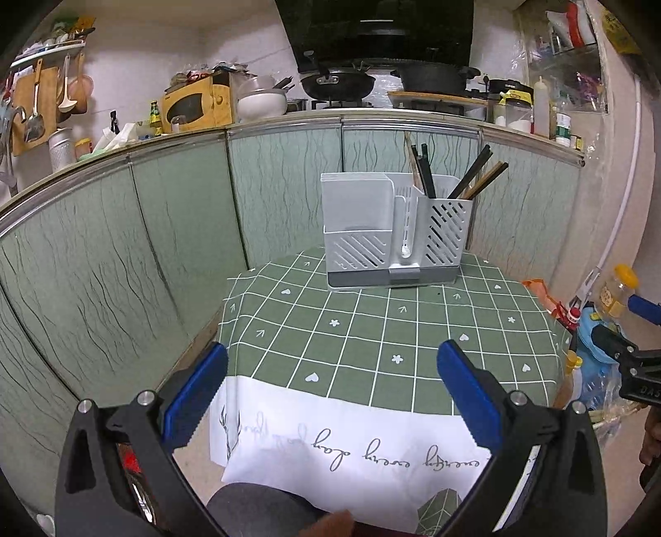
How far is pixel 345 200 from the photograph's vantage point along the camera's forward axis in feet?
1.20

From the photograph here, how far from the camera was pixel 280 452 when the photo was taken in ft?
0.68

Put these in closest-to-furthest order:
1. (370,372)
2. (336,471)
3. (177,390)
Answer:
1. (177,390)
2. (336,471)
3. (370,372)

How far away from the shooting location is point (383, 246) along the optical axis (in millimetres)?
386

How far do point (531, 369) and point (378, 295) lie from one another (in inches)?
10.85

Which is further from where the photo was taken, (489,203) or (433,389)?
(489,203)

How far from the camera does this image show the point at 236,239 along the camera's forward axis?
101.5cm

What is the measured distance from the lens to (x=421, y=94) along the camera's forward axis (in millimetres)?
714

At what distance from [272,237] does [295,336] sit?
728 millimetres

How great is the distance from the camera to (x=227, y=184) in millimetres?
894

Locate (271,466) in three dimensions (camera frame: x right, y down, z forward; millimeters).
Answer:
(-61, 195, 200)

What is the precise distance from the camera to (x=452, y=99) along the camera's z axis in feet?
2.27

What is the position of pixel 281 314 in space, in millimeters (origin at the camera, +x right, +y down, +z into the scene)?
(-76, 61, 381)

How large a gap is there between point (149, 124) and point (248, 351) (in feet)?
4.28

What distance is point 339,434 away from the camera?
0.22 m

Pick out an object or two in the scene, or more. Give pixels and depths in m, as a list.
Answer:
- green checked tablecloth [351, 331]: 0.350 m
- counter [324, 117]: 0.708 m
- white slotted utensil holder [393, 231]: 0.379 m

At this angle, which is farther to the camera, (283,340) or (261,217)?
(261,217)

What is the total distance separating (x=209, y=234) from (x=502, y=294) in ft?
2.96
